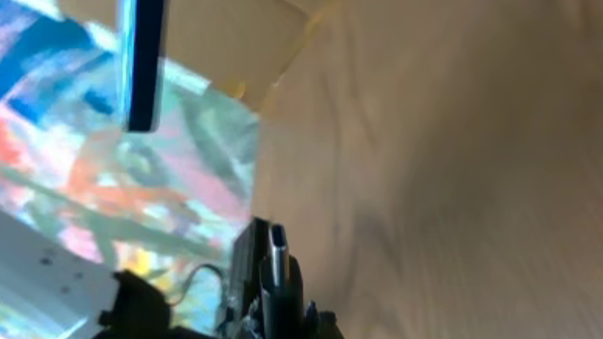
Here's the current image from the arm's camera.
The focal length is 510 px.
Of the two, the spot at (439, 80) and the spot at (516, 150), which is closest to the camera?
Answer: the spot at (516, 150)
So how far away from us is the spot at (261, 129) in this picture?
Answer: around 86.3 cm
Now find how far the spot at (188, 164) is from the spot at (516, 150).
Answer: around 81.5 cm
